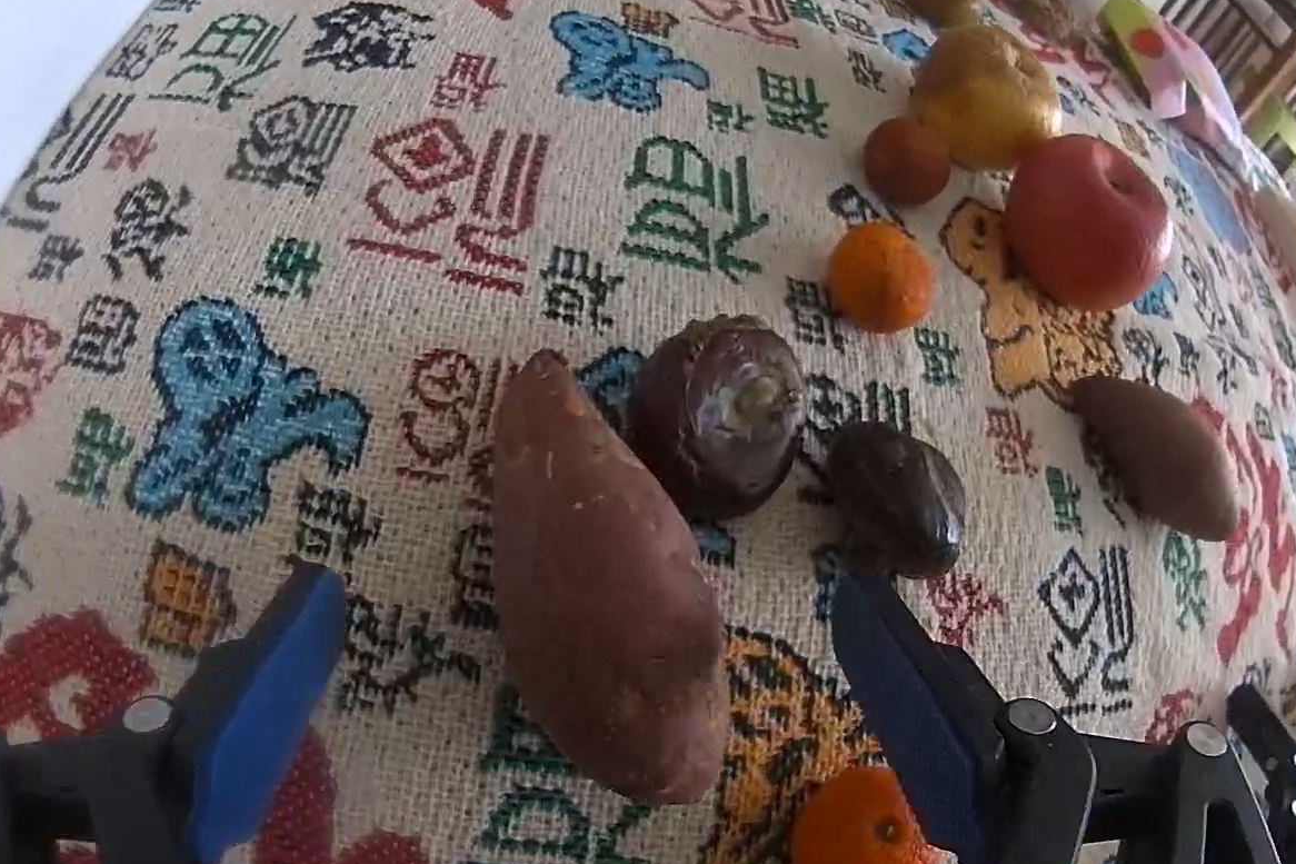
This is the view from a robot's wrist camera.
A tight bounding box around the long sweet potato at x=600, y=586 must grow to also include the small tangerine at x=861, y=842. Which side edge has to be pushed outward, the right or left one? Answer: Right
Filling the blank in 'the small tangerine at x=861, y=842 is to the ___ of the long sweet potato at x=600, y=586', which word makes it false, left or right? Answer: Left
